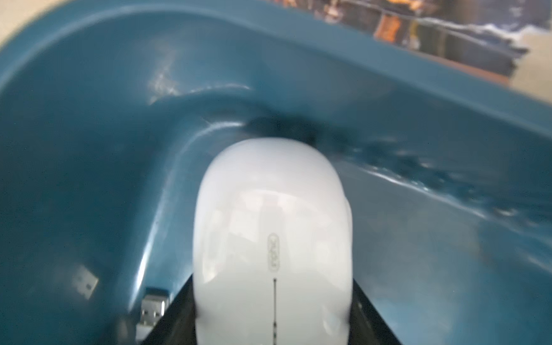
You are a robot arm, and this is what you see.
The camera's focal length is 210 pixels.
### Where in the image can you see the USB receiver?
(151, 310)

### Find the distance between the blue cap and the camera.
Not in this picture.

### In three-dimensional space, how far apart are pixel (494, 329) and pixel (121, 326)?
7.4 inches.

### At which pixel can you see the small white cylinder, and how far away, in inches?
Not in frame.

### From the camera, how far is pixel (44, 33)?
1.7 inches.

